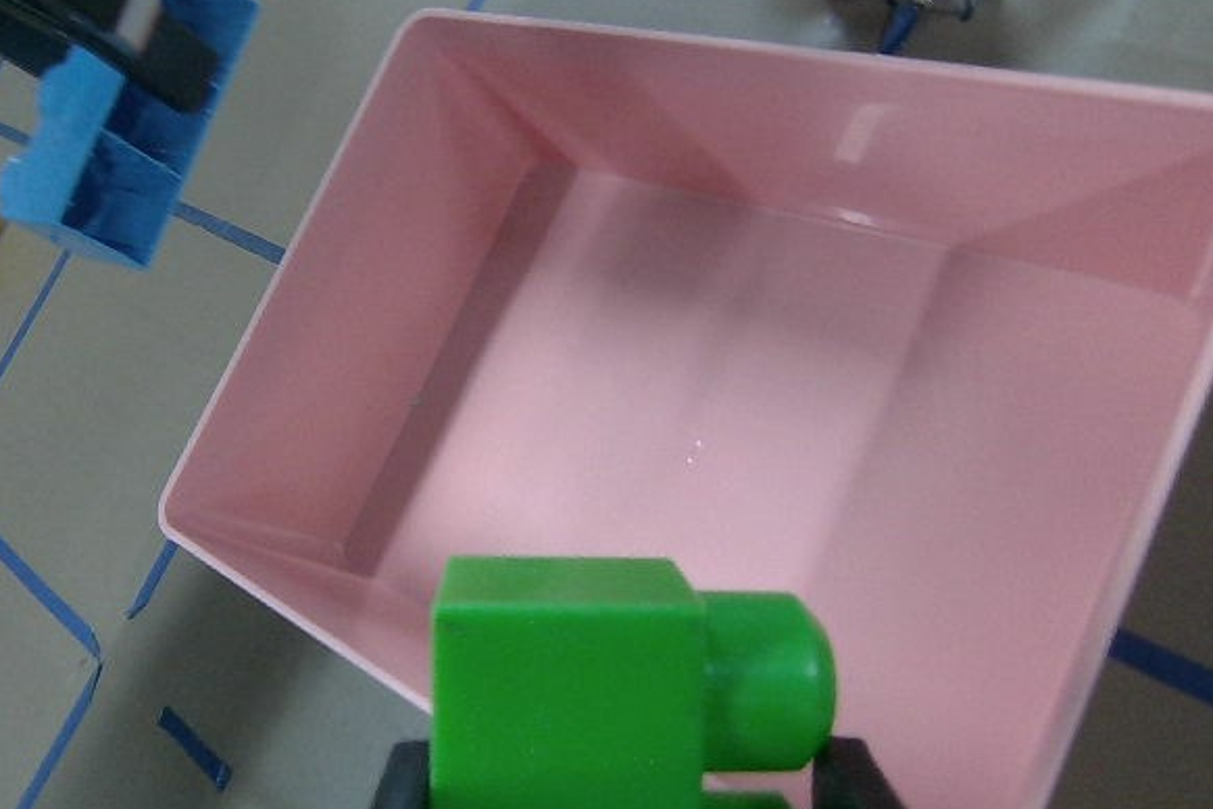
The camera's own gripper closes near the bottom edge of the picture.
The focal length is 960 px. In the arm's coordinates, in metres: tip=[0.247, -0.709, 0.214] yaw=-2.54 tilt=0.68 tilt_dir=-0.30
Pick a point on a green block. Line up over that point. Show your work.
Green block: at (582, 741)
Spot straight below the gripper: (628, 795)
Offset right in the picture ≈ 0.008 m, ignoring height (the point only appears left of the landing spot because of the viewpoint)
Offset up in the picture ≈ 0.004 m
Picture right, in the arm's axes = (cos(yaw), sin(yaw)) = (cos(-2.54), sin(-2.54)) = (-0.824, -0.566)
Picture up, in the arm's axes = (-sin(yaw), cos(yaw)) = (0.566, -0.824)
Move = offset right × picture right + offset up × picture up = 0.008 × (-0.824, -0.566) + 0.004 × (0.566, -0.824) = (-0.004, -0.008) m
Goal = tip + move = (0.247, -0.709) + (-0.004, -0.008) = (0.243, -0.717) m
Length of the move = √((-0.004)² + (-0.008)²) = 0.009 m
Already lined up (within 0.02 m)? 0.009 < 0.02, so yes
